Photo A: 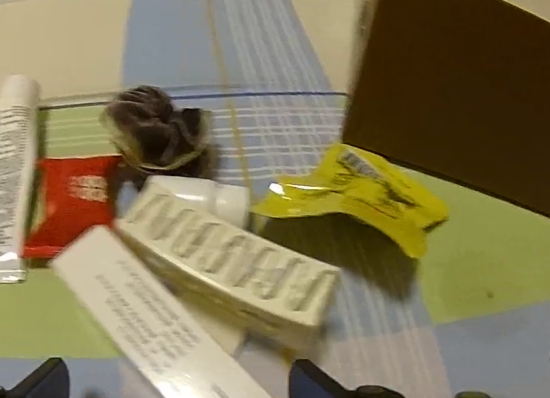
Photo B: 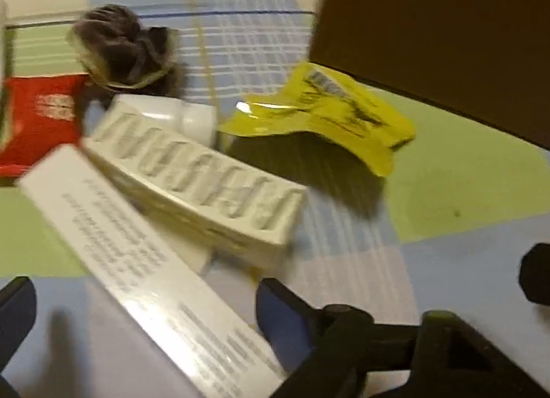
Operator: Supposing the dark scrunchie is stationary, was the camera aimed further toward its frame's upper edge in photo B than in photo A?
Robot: no
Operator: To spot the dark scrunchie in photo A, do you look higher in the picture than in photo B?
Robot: no
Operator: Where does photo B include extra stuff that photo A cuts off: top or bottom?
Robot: bottom
